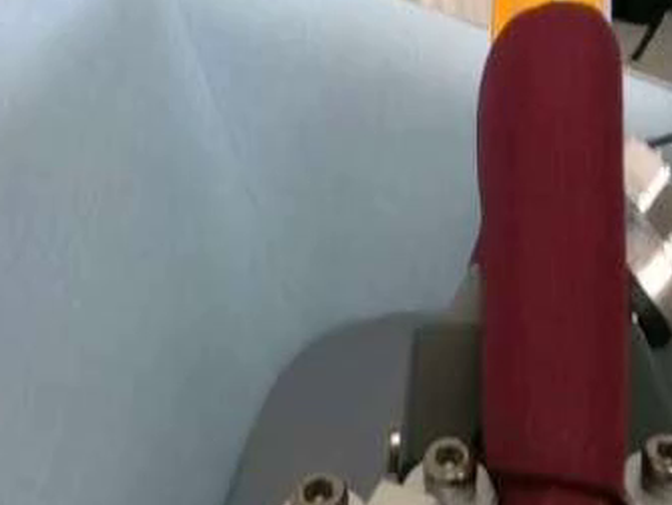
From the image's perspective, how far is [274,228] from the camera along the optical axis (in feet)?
2.434

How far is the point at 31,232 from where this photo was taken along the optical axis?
0.531 metres

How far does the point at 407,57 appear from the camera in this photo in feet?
2.101

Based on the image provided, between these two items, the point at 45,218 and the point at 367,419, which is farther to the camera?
the point at 367,419

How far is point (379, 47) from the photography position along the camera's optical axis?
646 mm

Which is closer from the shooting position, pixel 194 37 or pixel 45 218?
pixel 45 218

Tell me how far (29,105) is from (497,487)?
52.3 centimetres

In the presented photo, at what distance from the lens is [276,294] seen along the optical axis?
30.79 inches

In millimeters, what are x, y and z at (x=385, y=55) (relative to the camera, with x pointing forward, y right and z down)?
(645, 50, -143)

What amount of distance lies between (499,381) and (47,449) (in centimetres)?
49.7

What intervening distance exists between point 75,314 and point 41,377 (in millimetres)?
48

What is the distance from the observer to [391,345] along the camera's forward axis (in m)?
0.753

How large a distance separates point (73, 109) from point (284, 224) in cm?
23.3

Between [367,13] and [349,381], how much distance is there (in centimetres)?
29.5

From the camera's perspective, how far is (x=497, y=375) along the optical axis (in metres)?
0.102

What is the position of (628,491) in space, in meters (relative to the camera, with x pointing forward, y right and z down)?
(0.092, 0.045, 0.027)

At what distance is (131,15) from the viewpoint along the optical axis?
63.8 cm

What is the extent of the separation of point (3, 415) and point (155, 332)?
15.6 centimetres

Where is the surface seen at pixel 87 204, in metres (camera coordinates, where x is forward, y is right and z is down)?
(0.579, -0.199, -0.028)

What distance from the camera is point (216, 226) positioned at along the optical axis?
71.0 centimetres
